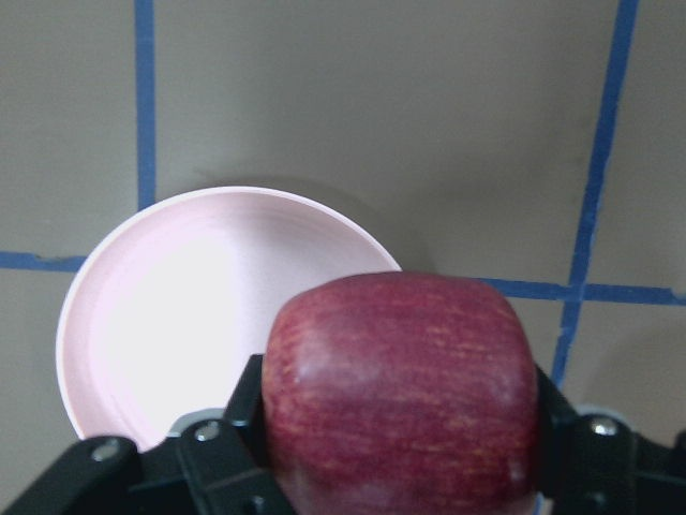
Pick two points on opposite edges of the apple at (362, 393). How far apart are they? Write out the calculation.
Physical size ≈ 6.6 cm
Edges: (263, 393), (536, 393)
Apparent size = 536 - 263 = 273 px
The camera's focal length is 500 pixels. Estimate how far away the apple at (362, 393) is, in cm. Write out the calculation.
Distance from the camera = focal length · physical size / apparent size = 500 · 6.6 / 273 = 12.1 cm
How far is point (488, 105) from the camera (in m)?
0.261
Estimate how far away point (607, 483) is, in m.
0.092
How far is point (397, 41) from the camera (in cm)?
25.5
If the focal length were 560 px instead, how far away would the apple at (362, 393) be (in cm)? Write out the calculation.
Distance from the camera = focal length · physical size / apparent size = 560 · 6.6 / 273 = 13.5 cm
